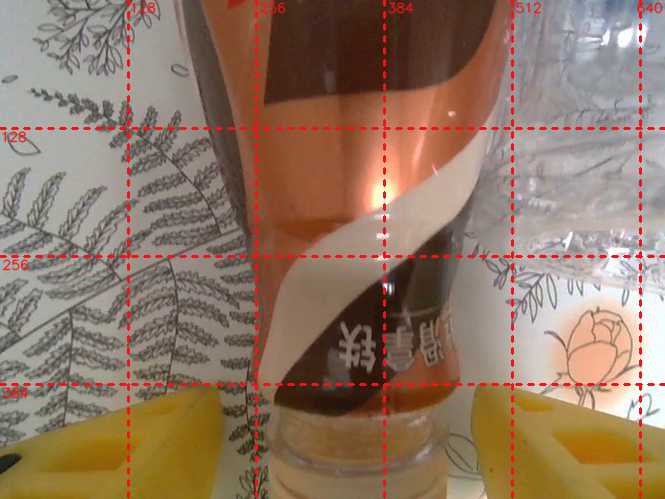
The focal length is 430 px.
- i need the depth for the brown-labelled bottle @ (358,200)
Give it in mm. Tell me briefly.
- The depth at the brown-labelled bottle @ (358,200) is 58mm.
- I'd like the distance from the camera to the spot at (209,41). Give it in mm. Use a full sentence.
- The image puts the spot at (209,41) at a depth of 57mm.
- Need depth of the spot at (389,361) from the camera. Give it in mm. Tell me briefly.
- The spot at (389,361) lies at roughly 63mm from the camera.
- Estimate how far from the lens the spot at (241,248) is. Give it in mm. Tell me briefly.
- The spot at (241,248) sits 101mm from the camera.
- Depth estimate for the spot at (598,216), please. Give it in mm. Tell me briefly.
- The spot at (598,216) sits 105mm from the camera.
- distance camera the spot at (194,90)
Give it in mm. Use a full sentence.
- Seen from the camera, the spot at (194,90) lies at a depth of 103mm.
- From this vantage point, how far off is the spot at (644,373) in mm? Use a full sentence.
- The camera's distance to the spot at (644,373) comes out to 102mm.
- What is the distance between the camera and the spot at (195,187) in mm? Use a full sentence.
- The estimated depth of the spot at (195,187) from the camera is 101mm.
